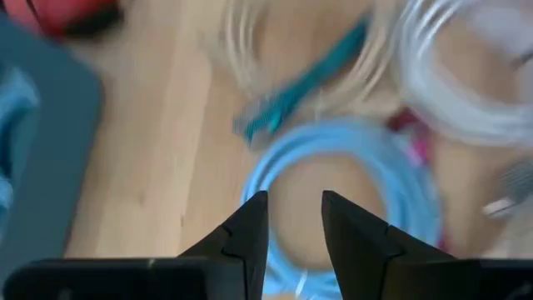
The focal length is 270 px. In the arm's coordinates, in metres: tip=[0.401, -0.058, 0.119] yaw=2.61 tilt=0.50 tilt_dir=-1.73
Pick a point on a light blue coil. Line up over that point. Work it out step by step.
Light blue coil: pixel (333, 167)
Spot straight below the gripper: (310, 191)
Gap right in the picture ~ 0.020 m
Gap up in the picture ~ 0.021 m
Picture right, in the arm's axes = (cos(yaw), sin(yaw)) = (cos(2.61), sin(2.61)) = (-0.862, 0.507)
Picture up, in the arm's axes = (-sin(yaw), cos(yaw)) = (-0.507, -0.862)
Move = gap right * picture right + gap up * picture up = 0.020 * (-0.862, 0.507) + 0.021 * (-0.507, -0.862) = (-0.028, -0.008) m
Goal = tip + move = (0.401, -0.058) + (-0.028, -0.008) = (0.373, -0.066) m
Length of the move = sqrt((-0.028)**2 + (-0.008)**2) = 0.029 m
Lined up to begin with (within 0.02 m)? 0.029 >= 0.02, so no
